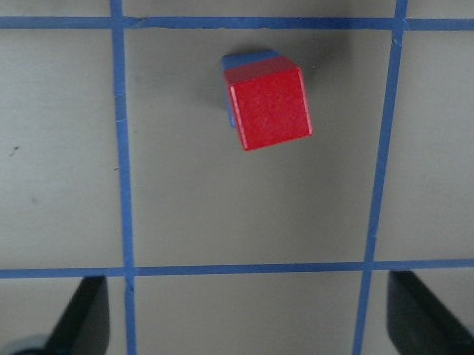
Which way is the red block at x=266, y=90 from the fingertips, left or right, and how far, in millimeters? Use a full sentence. Taken left-right from the claw, the red block at x=266, y=90 is located 24 millimeters to the right.
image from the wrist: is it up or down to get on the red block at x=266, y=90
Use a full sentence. To aim directly at the red block at x=266, y=90, the end effector must shift, in its own camera frame, up.
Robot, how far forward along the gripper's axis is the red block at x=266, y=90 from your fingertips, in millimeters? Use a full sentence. In the gripper's forward direction, the gap from the tips to the red block at x=266, y=90 measures 150 millimeters.
